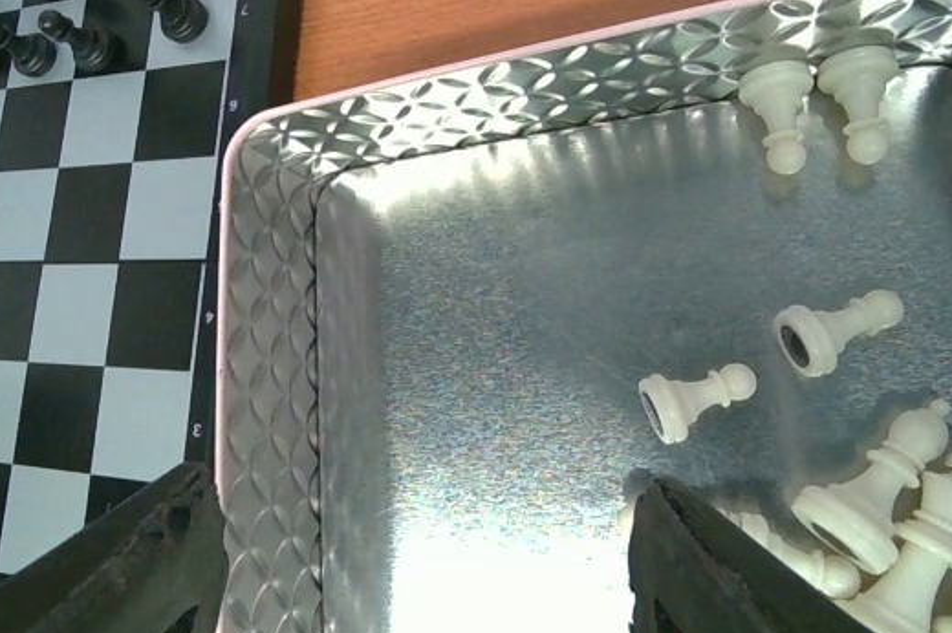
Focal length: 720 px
**Question:** Of the shallow metal tin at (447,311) and the board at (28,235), which is nearer to your fingertips? Reply in plain English.
**Answer:** Comparing the shallow metal tin with the board, the fingertips are nearer to the shallow metal tin.

